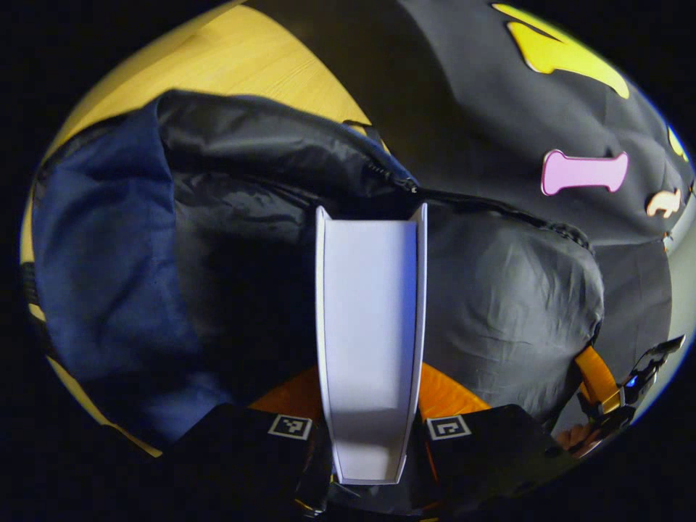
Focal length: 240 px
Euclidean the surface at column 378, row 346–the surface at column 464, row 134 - 0.44m
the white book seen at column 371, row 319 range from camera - 0.08m
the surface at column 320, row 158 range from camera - 0.14m
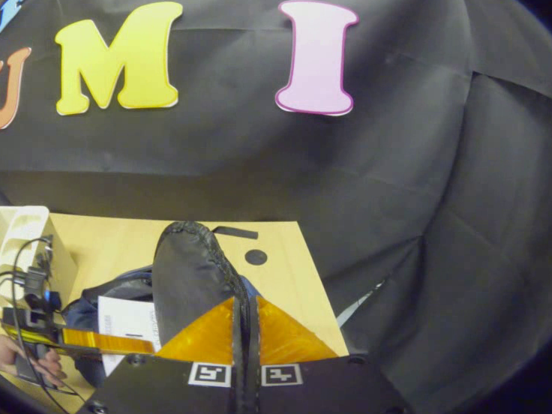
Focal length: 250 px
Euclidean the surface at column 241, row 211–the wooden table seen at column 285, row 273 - 0.23m
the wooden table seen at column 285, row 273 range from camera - 0.56m
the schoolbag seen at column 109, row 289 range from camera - 0.37m
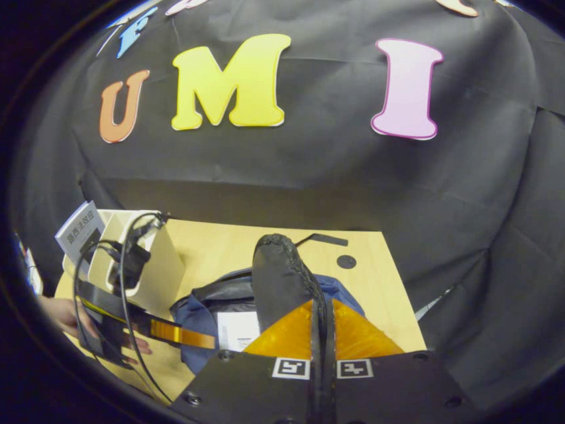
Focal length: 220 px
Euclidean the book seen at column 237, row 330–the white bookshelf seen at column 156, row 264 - 0.24m
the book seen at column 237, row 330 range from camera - 0.37m
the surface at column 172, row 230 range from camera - 0.74m
